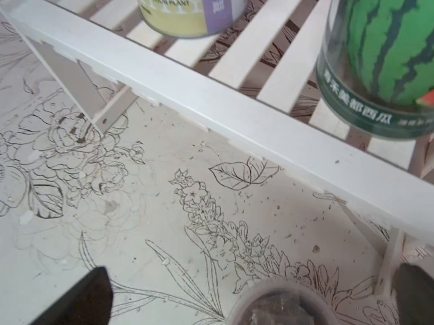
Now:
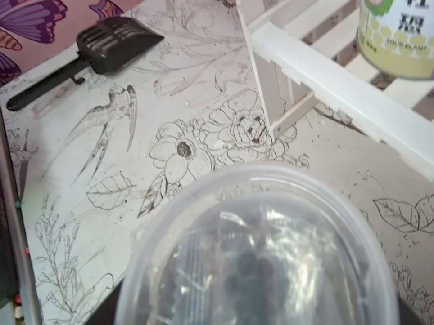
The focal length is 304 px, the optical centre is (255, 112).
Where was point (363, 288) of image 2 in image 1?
moved
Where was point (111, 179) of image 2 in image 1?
out of view
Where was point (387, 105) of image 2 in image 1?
[164, 67]
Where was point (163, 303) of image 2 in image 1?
moved
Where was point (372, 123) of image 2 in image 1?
[147, 88]
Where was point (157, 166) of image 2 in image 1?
out of view
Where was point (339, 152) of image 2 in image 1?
[173, 131]
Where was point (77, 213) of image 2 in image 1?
out of view
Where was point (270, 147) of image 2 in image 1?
[99, 143]
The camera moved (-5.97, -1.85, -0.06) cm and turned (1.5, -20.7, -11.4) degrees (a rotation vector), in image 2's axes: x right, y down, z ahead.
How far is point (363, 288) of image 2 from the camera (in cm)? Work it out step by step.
In image 1: it moved, so can't triangulate
Depth by eye ≈ 7.6 cm
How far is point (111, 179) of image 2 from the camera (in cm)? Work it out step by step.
In image 1: out of view, so can't triangulate
Depth by eye ≈ 35.5 cm
